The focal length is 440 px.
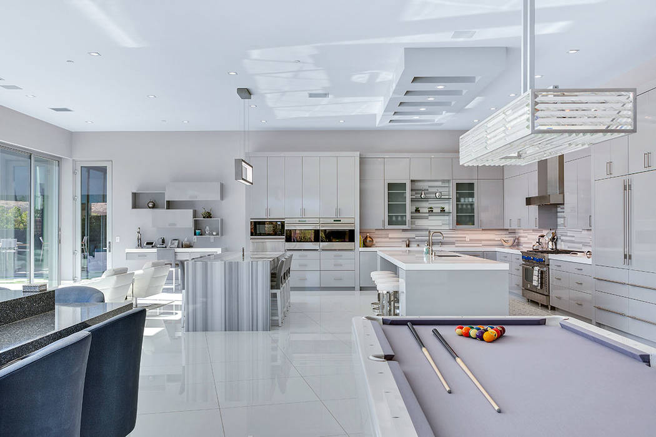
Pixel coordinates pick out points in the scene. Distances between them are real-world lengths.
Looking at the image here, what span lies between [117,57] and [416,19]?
3.25 m

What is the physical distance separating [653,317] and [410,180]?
4.73m

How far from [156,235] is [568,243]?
24.6 ft

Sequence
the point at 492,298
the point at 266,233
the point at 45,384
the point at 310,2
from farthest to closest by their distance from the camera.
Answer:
the point at 266,233 → the point at 492,298 → the point at 310,2 → the point at 45,384

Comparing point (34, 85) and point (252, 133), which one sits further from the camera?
point (252, 133)

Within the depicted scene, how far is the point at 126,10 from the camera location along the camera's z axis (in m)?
3.83

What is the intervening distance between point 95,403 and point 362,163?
6.98 metres

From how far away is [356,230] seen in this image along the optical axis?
8.28 meters

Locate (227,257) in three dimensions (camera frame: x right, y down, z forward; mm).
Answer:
(-1301, 507, 5723)

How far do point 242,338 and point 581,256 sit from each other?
4692 mm

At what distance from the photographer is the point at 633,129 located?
204 cm

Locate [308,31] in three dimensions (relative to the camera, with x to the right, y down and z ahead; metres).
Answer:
(-0.19, -1.81, 4.26)

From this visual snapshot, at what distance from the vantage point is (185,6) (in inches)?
147

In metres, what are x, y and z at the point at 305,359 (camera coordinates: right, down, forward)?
(-0.21, 1.33, 4.16)

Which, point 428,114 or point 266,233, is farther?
point 266,233

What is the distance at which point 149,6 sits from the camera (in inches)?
147

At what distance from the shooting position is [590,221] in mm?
5848

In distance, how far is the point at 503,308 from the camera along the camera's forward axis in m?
4.58

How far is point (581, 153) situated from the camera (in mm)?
6062

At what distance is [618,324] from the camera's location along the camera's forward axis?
16.3ft

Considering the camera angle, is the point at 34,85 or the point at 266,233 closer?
the point at 34,85

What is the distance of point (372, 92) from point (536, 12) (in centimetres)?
271

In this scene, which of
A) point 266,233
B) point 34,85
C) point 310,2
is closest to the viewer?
point 310,2
